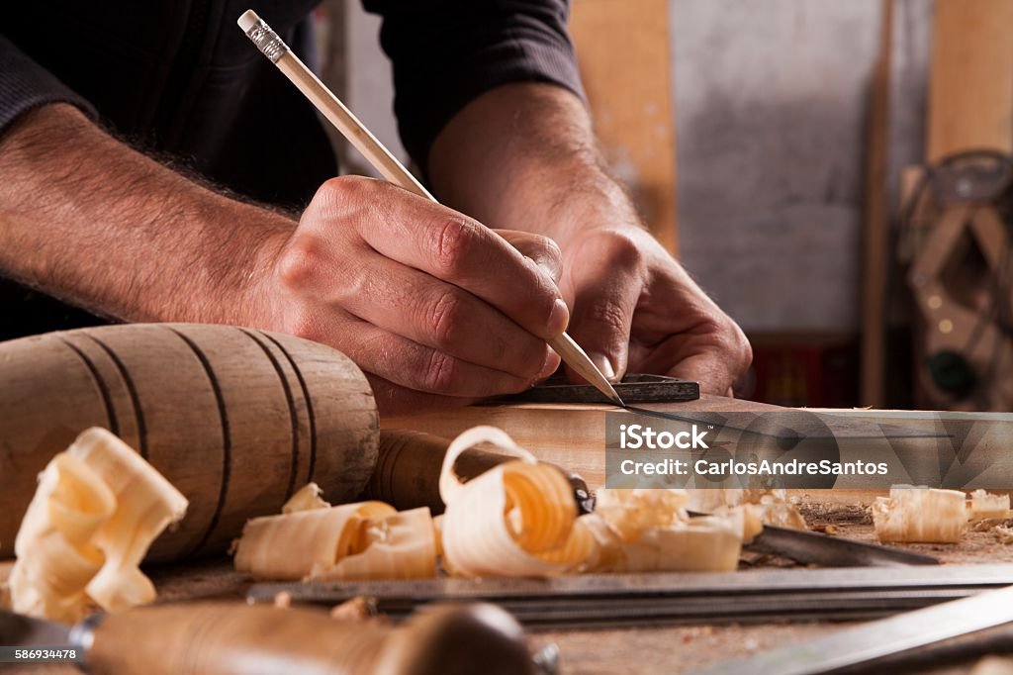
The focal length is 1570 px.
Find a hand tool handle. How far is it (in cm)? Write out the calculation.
Location: (305, 642)
Edges: (92, 642), (523, 645)
Size in pixels = √((523 - 92)² + (645 - 642)²) = 431 px
Physical size ≈ 9.9 cm
Distance = focal length × physical size / size in pixels = 1570 × 9.9 / 431 = 36.1 cm
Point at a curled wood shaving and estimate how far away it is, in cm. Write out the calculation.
Location: (339, 544)
Edges: (236, 546), (434, 540)
Size in pixels = √((434 - 236)² + (546 - 540)²) = 198 px
Physical size ≈ 5.7 cm
Distance = focal length × physical size / size in pixels = 1570 × 5.7 / 198 = 45.2 cm
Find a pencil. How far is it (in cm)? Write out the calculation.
Location: (385, 161)
Edges: (242, 15), (622, 405)
Size in pixels = √((622 - 242)² + (405 - 15)²) = 545 px
Physical size ≈ 19.8 cm
Distance = focal length × physical size / size in pixels = 1570 × 19.8 / 545 = 57.0 cm
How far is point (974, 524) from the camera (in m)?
0.52
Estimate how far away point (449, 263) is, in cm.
57.3
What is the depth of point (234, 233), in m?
0.64
